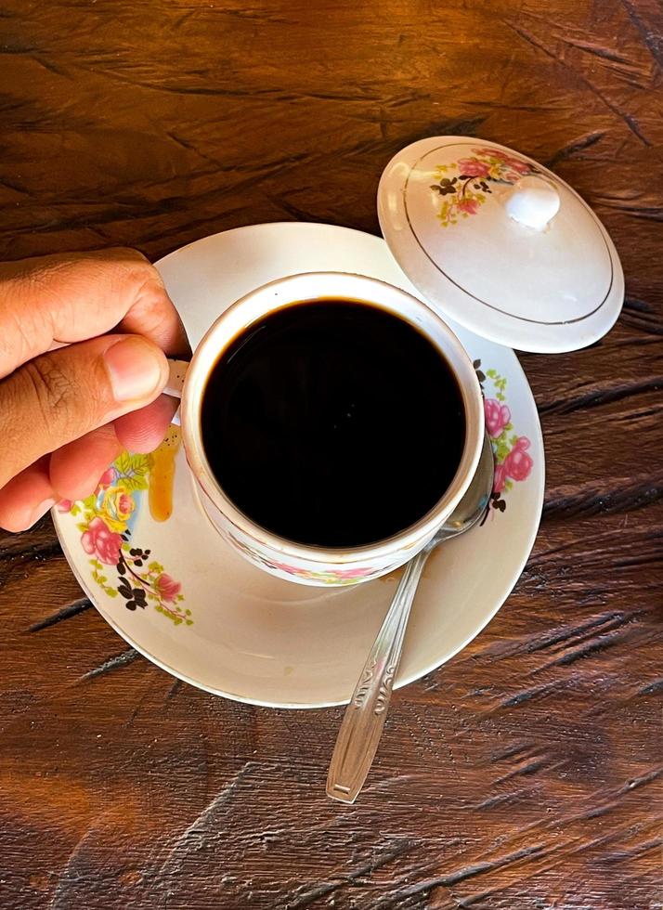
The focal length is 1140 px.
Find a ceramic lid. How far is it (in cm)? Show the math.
Position in the image: (500, 243)
Edges: (389, 163), (612, 325)
Apparent size = √((612 - 389)² + (325 - 163)²) = 276 px
Real size ≈ 8.0 cm
Depth = focal length × real size / apparent size = 1140 × 8.0 / 276 = 33.0 cm
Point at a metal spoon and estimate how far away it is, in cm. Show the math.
Position in the image: (391, 649)
Edges: (330, 794), (488, 440)
Apparent size = √((488 - 330)² + (794 - 440)²) = 388 px
Real size ≈ 10.8 cm
Depth = focal length × real size / apparent size = 1140 × 10.8 / 388 = 31.7 cm
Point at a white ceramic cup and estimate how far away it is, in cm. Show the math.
Position in the image: (283, 548)
Edges: (319, 272), (322, 584)
Apparent size = √((322 - 319)² + (584 - 272)²) = 312 px
Real size ≈ 8.4 cm
Depth = focal length × real size / apparent size = 1140 × 8.4 / 312 = 30.7 cm
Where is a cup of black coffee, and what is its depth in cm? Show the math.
Position in the image: (329, 425)
Edges: (326, 272), (334, 584)
Apparent size = √((334 - 326)² + (584 - 272)²) = 312 px
Real size ≈ 8.7 cm
Depth = focal length × real size / apparent size = 1140 × 8.7 / 312 = 31.8 cm
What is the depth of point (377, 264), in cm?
35.6
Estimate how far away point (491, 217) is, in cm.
33.2
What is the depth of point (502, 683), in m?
0.348
